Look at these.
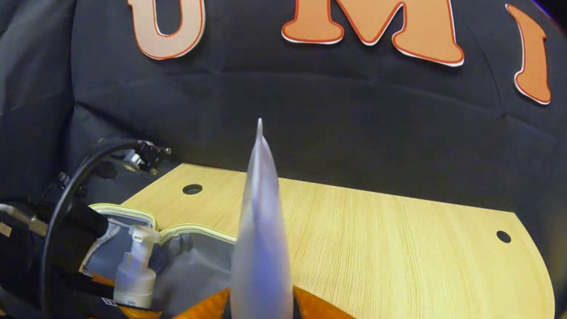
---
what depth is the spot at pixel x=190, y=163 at 658 mm from the camera.
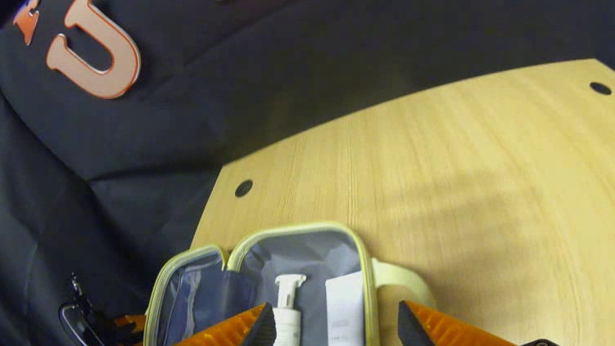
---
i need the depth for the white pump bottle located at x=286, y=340 Roughly 234 mm from the viewpoint.
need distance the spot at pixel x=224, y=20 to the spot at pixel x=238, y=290 It comes to 457 mm.
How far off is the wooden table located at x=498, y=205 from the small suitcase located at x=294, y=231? I'd say 281 mm.
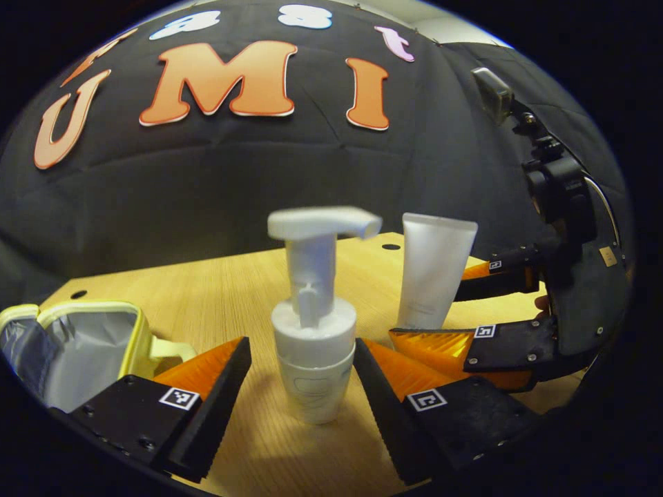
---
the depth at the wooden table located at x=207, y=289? Depth: 378 mm.
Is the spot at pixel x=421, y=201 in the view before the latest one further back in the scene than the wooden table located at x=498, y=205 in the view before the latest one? Yes.
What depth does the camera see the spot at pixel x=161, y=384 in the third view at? Its depth is about 56 mm.
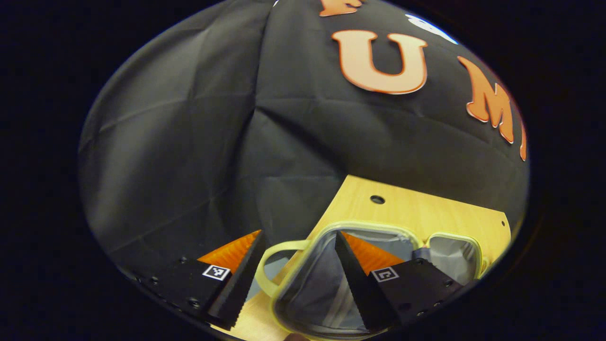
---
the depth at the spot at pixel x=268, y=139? The spot at pixel x=268, y=139 sits about 583 mm away.
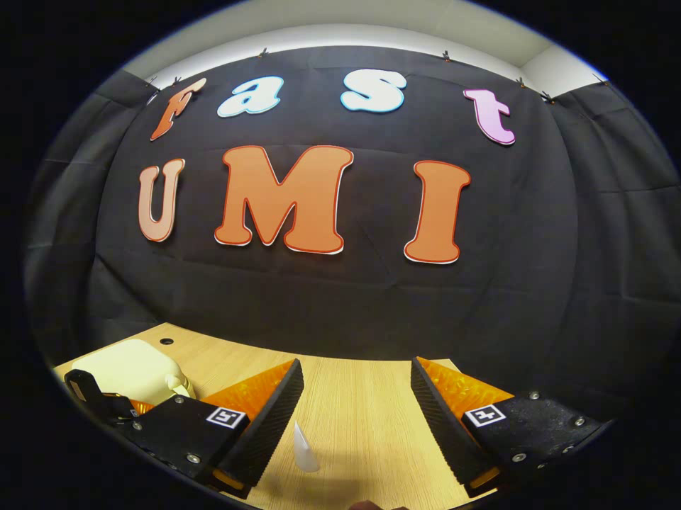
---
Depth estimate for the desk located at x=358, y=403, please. The desk located at x=358, y=403 sits about 435 mm away.
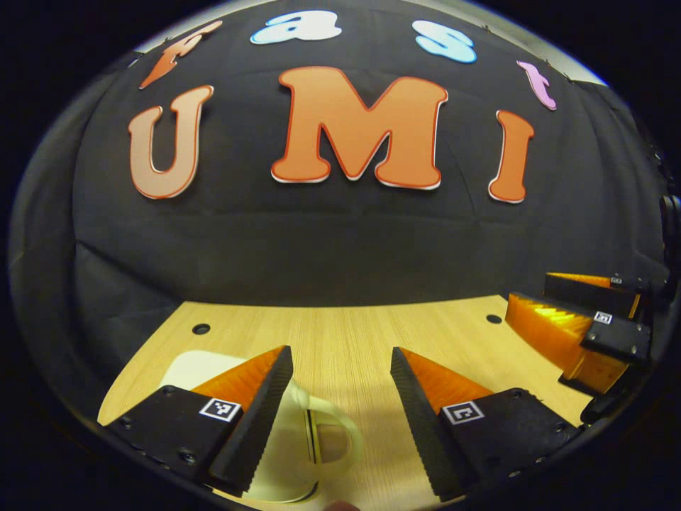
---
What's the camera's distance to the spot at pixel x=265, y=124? Roughly 332 mm.
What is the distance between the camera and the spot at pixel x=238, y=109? 307 mm, roughly.
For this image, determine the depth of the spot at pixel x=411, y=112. Its depth is about 321 mm.
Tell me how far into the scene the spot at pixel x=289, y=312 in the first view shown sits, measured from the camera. Approximately 92 mm.
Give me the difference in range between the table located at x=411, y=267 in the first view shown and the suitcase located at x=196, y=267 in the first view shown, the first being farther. That's about 47 mm.
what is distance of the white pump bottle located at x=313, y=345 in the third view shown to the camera Somewhere near 98 mm.
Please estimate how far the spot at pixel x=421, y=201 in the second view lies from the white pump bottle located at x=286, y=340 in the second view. About 278 mm.
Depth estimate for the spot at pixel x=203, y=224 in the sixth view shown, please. 436 mm from the camera.
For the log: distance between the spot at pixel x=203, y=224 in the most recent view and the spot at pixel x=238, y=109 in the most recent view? Around 288 mm.
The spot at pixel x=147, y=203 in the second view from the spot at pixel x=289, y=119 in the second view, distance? My estimate is 505 mm.
